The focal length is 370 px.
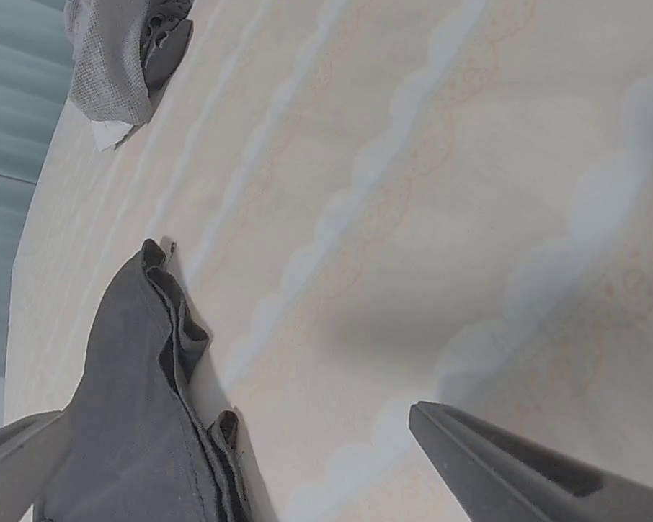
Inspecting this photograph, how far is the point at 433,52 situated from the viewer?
13.3 cm

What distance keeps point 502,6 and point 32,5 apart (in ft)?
5.345

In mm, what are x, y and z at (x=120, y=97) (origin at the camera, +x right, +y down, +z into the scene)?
(-185, -152, 288)

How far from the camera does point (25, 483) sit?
5.9 centimetres

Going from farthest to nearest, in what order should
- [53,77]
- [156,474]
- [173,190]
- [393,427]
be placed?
[53,77], [173,190], [156,474], [393,427]

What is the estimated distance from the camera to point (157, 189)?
27.9 centimetres

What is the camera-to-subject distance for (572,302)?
0.315ft

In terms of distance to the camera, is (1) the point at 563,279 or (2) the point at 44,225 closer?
(1) the point at 563,279

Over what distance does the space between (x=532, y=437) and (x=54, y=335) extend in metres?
0.588

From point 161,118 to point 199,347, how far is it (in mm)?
224

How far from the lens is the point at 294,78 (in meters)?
0.187

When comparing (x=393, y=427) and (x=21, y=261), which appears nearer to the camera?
(x=393, y=427)

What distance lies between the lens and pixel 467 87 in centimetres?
12.3

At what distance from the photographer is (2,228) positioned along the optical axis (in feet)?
4.504

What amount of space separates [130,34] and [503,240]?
34.9 cm

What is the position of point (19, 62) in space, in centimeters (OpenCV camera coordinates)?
(-116.7, -78.4, 100.8)

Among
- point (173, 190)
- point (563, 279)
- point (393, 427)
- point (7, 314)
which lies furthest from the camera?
point (7, 314)

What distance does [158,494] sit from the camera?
0.623ft

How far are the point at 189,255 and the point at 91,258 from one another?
23.9 cm

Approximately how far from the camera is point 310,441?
14.3 centimetres

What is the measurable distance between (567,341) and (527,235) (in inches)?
1.23

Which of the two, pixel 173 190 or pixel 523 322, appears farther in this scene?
pixel 173 190

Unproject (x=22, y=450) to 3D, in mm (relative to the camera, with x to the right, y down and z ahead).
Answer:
(-62, 43, 59)
